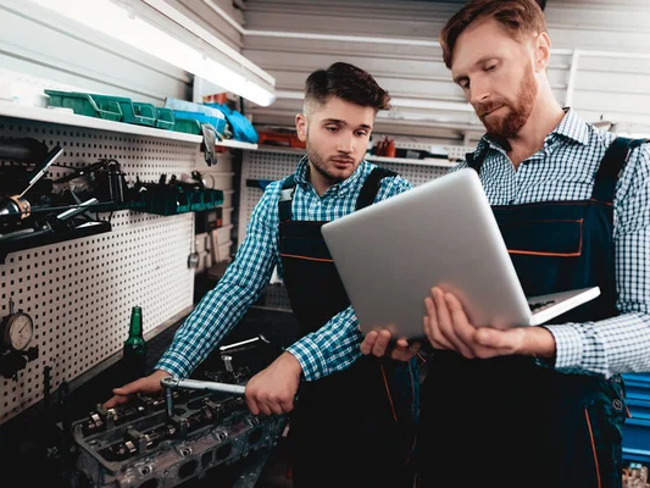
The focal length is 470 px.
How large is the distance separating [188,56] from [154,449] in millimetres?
1238

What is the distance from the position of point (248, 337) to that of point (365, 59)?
2.66 meters

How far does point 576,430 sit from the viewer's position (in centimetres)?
100

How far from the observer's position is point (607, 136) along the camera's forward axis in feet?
3.49

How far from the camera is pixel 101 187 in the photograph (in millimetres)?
1707

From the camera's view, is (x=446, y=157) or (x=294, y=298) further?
(x=446, y=157)

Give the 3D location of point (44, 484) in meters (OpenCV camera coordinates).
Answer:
(-0.66, 0.56, 1.11)

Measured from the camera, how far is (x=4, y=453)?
1.23m

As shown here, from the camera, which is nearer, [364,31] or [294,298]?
[294,298]

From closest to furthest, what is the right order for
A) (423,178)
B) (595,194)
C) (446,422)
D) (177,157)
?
(595,194) → (446,422) → (177,157) → (423,178)

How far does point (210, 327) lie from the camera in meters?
1.45

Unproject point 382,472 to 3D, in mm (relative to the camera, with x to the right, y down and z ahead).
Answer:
(171, 682, 1384)

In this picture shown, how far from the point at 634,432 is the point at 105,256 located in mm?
2730

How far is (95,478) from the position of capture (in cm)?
99

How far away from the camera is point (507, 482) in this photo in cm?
108

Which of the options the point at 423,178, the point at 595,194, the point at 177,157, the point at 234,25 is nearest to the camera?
the point at 595,194

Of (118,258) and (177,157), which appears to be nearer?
(118,258)

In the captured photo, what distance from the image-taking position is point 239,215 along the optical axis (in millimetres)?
3938

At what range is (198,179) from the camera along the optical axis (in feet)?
8.98

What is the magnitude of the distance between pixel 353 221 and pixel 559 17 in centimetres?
371

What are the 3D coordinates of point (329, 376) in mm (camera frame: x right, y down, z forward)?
(16, 418, 1472)

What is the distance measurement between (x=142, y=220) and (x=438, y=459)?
1.68 m

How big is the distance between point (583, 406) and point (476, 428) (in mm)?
256
